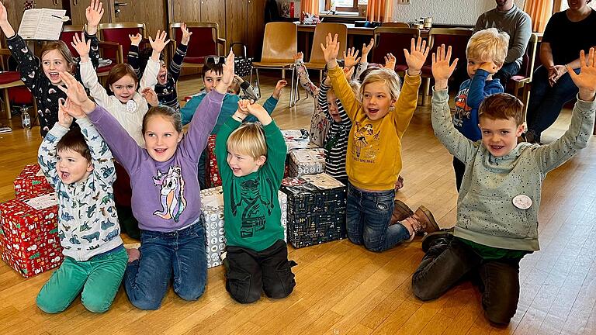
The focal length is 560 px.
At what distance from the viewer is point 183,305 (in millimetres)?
2230

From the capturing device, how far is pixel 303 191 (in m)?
2.70

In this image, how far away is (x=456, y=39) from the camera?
6.65m

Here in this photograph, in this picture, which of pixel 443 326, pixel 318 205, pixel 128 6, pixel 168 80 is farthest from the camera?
pixel 128 6

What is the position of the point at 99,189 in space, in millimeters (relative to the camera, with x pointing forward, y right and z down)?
(2236, -798, 89)

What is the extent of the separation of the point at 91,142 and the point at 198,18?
6.23 m

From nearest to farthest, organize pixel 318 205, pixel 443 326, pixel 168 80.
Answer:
pixel 443 326 → pixel 318 205 → pixel 168 80

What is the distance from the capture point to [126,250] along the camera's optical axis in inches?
97.5

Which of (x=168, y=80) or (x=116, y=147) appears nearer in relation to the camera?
(x=116, y=147)

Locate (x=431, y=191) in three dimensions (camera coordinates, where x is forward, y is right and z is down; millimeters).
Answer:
(3574, 856, 152)

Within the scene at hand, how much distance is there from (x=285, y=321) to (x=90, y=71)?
4.79 feet

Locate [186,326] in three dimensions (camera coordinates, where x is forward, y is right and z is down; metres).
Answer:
(2.09, -0.42, 0.60)

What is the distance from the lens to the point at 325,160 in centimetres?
311

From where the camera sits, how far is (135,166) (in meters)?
2.29

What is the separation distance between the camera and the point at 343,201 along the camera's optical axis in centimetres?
279

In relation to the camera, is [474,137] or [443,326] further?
[474,137]

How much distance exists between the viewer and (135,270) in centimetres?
231

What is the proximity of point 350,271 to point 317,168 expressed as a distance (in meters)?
0.76

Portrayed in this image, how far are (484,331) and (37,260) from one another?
1.89m

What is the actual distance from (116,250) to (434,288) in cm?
132

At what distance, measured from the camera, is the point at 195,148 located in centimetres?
235

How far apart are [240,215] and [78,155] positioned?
678 millimetres
